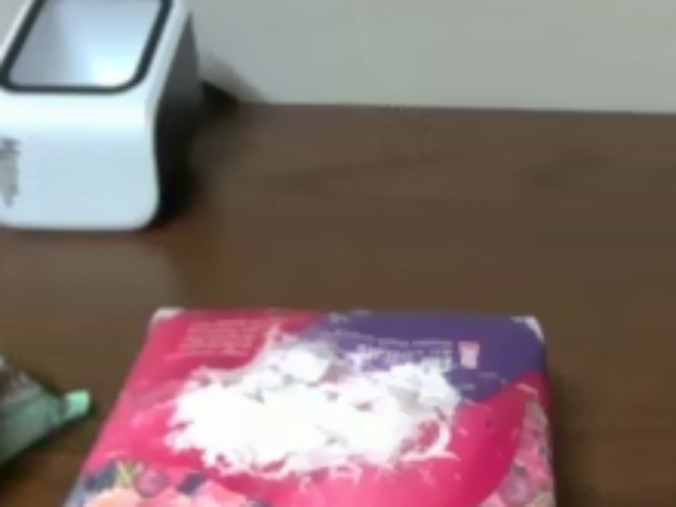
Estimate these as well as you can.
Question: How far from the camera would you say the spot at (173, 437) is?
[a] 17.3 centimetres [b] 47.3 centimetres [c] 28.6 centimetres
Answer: c

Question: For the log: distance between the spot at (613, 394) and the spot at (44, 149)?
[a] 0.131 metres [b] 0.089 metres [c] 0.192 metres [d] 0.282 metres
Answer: d

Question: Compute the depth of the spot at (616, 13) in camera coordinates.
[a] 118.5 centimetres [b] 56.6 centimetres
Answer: b

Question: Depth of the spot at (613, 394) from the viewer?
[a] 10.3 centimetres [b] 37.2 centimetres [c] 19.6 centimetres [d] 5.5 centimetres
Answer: b

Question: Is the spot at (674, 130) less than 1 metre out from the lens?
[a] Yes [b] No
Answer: a

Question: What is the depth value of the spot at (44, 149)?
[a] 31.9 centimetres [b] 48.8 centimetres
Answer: b

